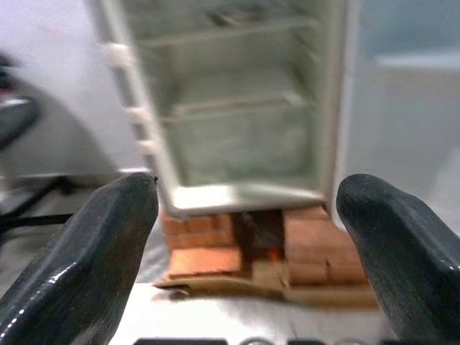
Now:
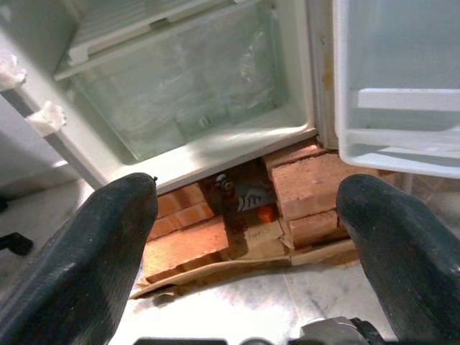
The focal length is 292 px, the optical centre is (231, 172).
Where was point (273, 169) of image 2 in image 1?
[288, 220]
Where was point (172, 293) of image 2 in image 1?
[186, 292]
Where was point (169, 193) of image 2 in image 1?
[207, 216]
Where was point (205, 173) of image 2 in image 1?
[237, 209]
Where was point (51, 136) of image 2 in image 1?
[149, 156]
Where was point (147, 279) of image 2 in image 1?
[170, 276]
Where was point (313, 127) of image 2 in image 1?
[324, 197]
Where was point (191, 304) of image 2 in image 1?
[198, 306]
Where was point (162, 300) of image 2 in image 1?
[176, 296]
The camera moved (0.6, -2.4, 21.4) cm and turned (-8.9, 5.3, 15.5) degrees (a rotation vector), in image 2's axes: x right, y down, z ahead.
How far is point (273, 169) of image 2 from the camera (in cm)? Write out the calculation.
Same point in image 1: (288, 220)
Lens distortion: small
Without the rotation = (288, 220) rotated by (8.9, -5.3, -15.5) degrees = (265, 161)
Parallax in x = 265 - 273 = -8 px, too small to triangulate
Depth ≈ 60.0 cm
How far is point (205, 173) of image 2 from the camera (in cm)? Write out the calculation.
Same point in image 1: (237, 209)
Lens distortion: small
Without the rotation = (237, 209) rotated by (8.9, -5.3, -15.5) degrees = (214, 165)
Parallax in x = 214 - 205 = 9 px, too small to triangulate
Depth ≈ 59.6 cm
